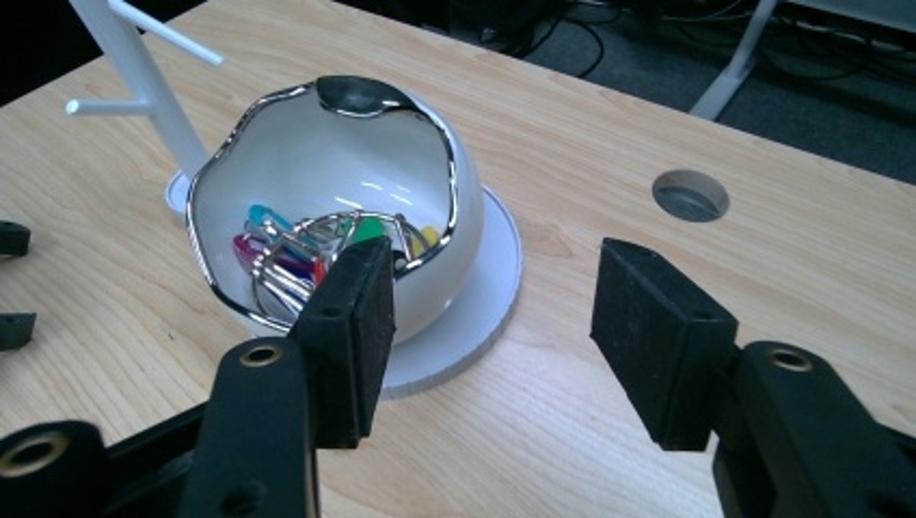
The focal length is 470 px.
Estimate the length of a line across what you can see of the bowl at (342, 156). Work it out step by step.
Real span: about 13.5 cm
Opposite edges: (189, 198), (482, 217)
Span in the image = sqrt((482 - 189)^2 + (217 - 198)^2) = 294 px
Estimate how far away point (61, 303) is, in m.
0.290
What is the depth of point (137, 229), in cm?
32.3
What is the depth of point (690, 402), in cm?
7.6
